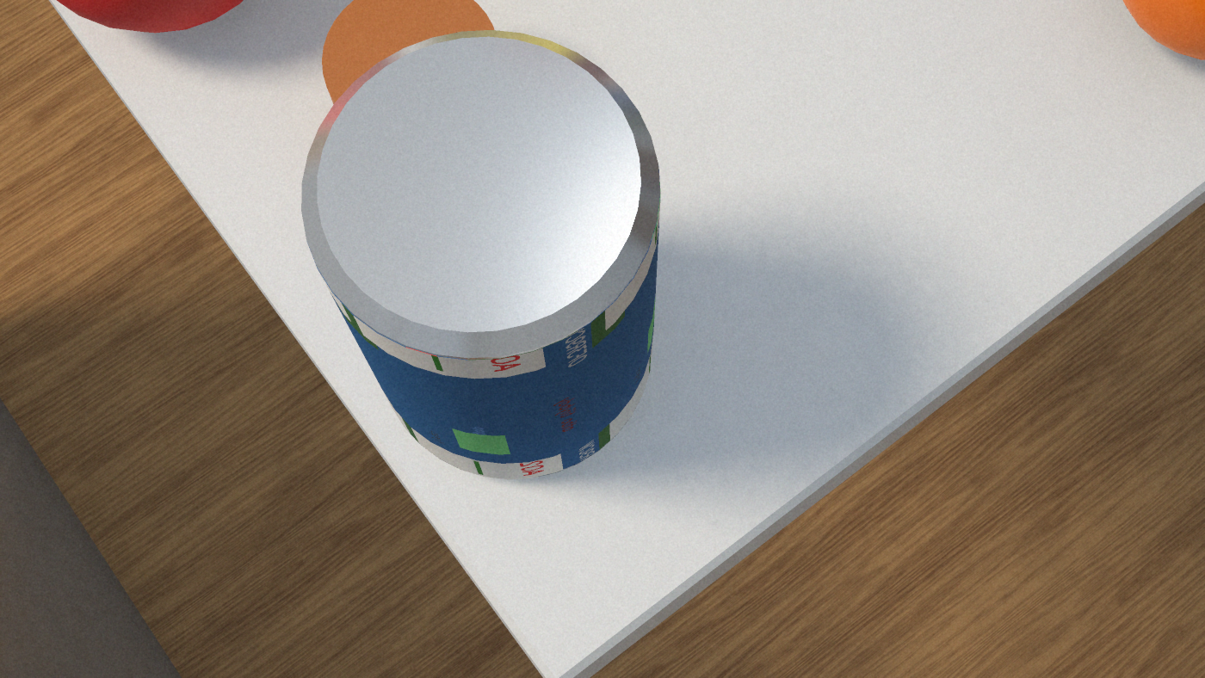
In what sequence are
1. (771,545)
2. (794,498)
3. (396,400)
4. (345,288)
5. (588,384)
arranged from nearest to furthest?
1. (345,288)
2. (588,384)
3. (396,400)
4. (794,498)
5. (771,545)

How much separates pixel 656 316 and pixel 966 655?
2.727 feet

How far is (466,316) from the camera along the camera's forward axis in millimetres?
289

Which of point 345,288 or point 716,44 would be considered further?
point 716,44

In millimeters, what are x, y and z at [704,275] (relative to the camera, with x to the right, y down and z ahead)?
(28, -18, 409)

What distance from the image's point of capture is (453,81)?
0.306 m

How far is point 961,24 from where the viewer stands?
0.434 metres

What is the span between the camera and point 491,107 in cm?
30.4

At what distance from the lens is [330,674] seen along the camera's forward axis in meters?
1.153

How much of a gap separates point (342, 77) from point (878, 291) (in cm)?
15.7

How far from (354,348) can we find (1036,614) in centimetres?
88.6

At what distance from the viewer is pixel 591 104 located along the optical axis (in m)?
0.304

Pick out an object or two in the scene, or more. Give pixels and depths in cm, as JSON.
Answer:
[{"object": "can", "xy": [492, 246], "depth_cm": 29.4}]

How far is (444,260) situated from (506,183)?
0.067 feet

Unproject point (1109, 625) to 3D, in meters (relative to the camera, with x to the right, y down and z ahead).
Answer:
(0.398, 0.225, 1.156)

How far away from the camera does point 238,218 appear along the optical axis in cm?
41.7

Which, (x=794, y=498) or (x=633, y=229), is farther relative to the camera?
(x=794, y=498)

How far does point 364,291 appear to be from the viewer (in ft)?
0.956
